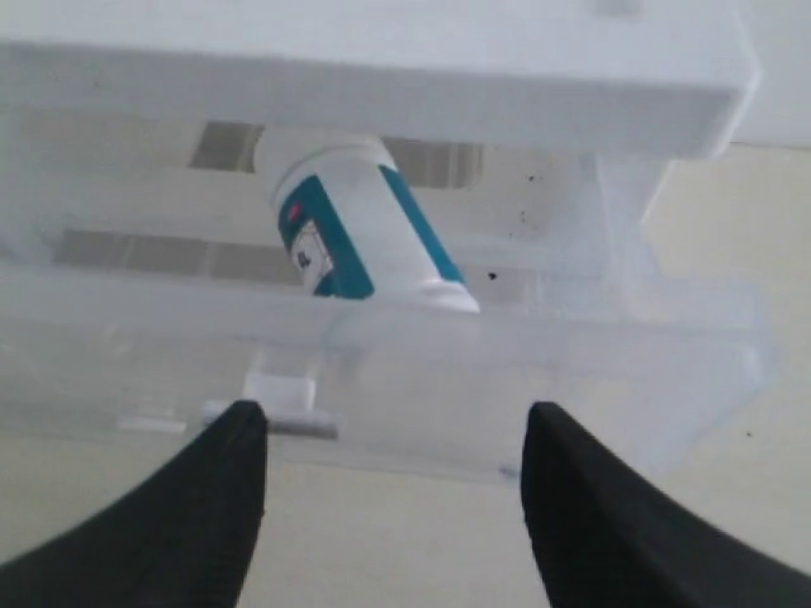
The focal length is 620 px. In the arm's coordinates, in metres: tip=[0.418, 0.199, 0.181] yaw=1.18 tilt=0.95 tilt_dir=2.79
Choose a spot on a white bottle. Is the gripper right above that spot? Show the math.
White bottle: pixel (361, 222)
Going straight down, the gripper lands at: (411, 590)
Error right in the picture ≈ -0.013 m
Error up in the picture ≈ 0.076 m
Picture right, in the arm's axes = (cos(yaw), sin(yaw)) = (cos(1.18), sin(1.18)) = (0.381, 0.925)
Picture up, in the arm's axes = (-sin(yaw), cos(yaw)) = (-0.925, 0.381)
Move = error right × picture right + error up × picture up = -0.013 × (0.381, 0.925) + 0.076 × (-0.925, 0.381) = (-0.075, 0.017) m
New position = tip + move = (0.418, 0.199) + (-0.075, 0.017) = (0.343, 0.216) m
Length of the move = √((-0.075)² + 0.017²) = 0.077 m
Lined up (within 0.02 m)? 0.077 ≥ 0.02, so no
